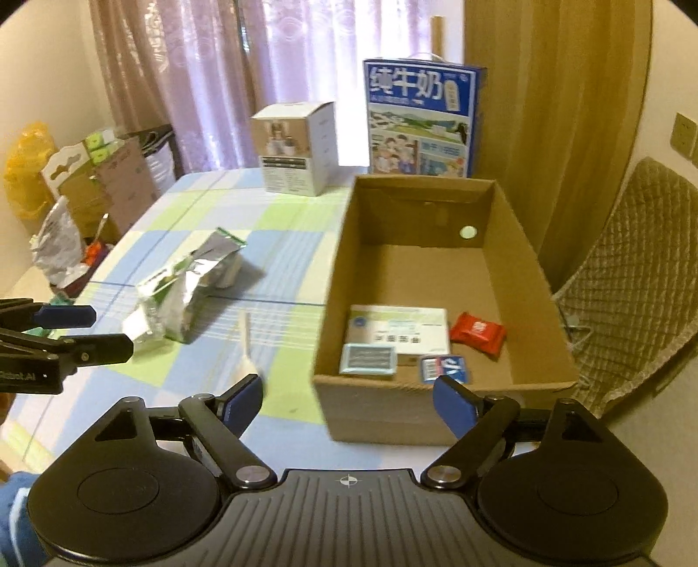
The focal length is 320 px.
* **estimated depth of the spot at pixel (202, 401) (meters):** 0.087
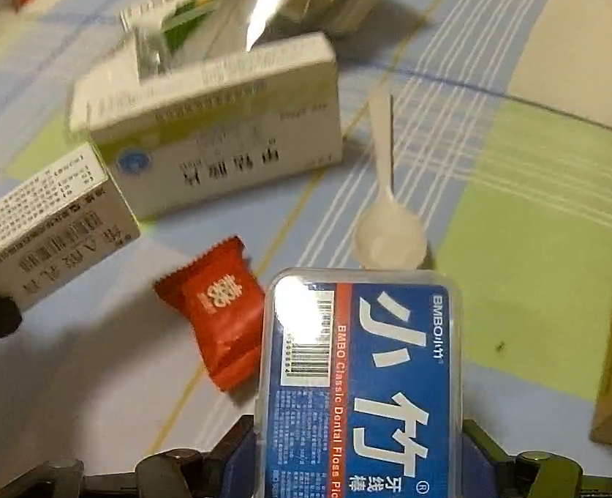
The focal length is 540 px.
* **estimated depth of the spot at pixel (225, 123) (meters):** 0.265
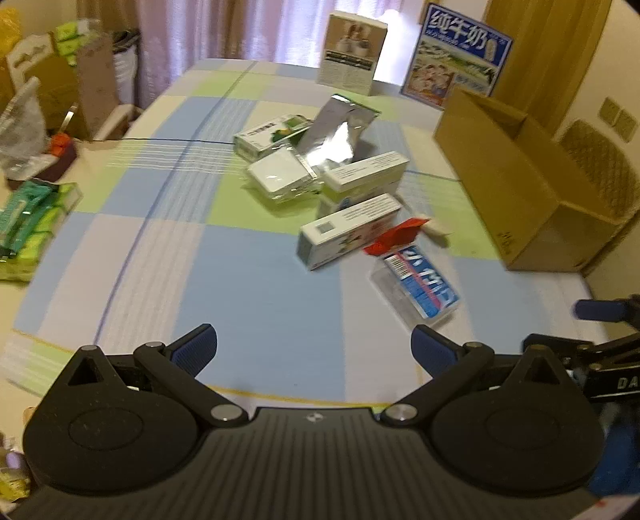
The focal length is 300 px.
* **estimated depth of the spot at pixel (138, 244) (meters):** 0.283
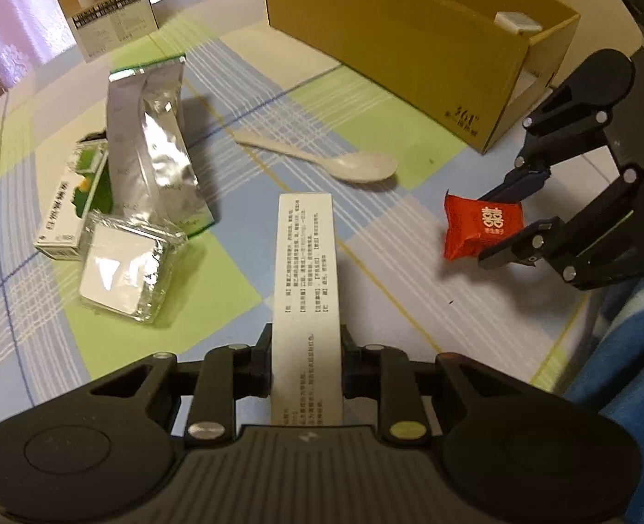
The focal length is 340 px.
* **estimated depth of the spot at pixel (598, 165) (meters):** 0.298
